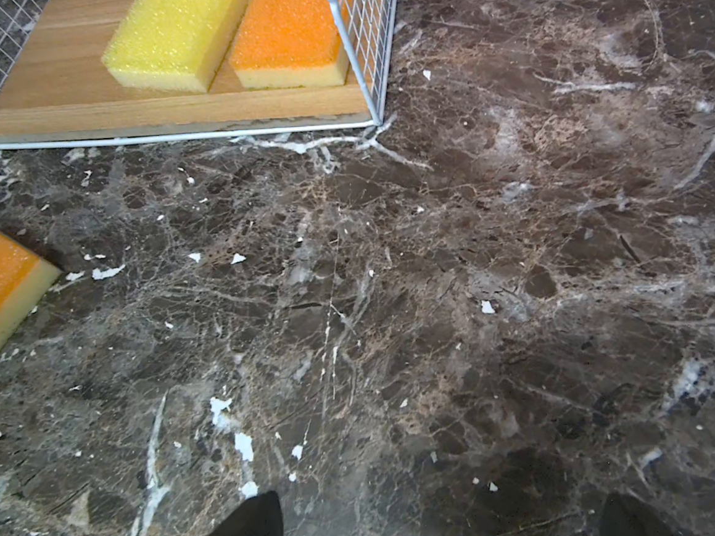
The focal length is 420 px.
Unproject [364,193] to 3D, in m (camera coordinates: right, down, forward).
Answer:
(0.006, -0.041, 0.256)

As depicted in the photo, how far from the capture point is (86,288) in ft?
0.955

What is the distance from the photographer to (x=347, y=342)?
22.4cm

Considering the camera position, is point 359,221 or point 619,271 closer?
point 619,271

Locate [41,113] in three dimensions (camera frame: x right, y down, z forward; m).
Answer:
(-0.217, -0.102, 0.347)

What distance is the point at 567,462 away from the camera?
169 millimetres

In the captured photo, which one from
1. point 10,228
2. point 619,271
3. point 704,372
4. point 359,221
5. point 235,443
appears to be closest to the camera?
point 704,372

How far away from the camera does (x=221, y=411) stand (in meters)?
0.232

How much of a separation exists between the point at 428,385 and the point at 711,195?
178 mm

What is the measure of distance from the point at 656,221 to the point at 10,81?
45.9 cm

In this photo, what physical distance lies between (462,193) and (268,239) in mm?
118

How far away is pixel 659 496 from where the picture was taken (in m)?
0.153

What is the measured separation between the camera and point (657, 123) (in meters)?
0.214

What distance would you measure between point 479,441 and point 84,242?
27.4 cm

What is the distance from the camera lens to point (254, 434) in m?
0.221

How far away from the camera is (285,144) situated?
0.951 ft

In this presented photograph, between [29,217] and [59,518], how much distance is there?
190 mm

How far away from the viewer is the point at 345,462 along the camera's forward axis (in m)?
0.201

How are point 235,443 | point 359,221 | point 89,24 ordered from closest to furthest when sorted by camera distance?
point 235,443
point 359,221
point 89,24

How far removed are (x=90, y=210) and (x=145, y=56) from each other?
4.01 inches

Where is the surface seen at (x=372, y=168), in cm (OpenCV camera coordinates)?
(1.1, -5.7, 26.2)

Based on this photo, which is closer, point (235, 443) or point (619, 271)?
point (619, 271)

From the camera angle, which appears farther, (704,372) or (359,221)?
(359,221)
